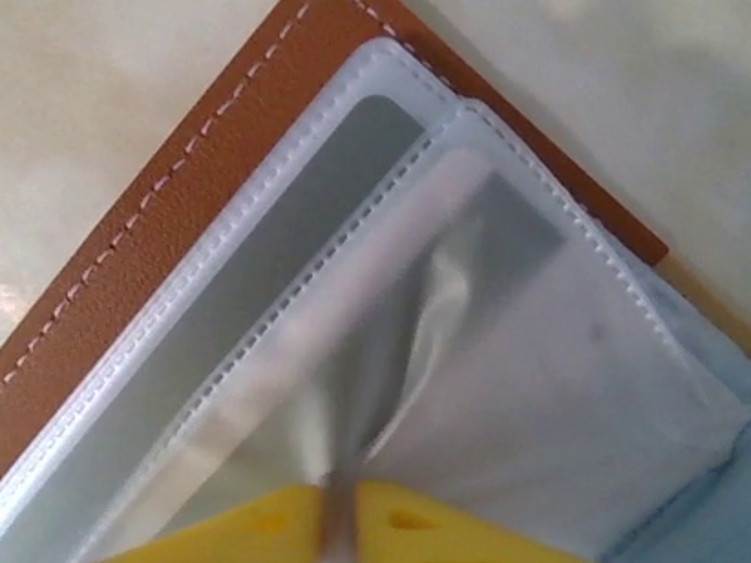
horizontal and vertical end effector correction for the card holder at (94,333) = Left by 3.1 centimeters, up by 2.3 centimeters.
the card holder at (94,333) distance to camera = 9.2 centimeters.
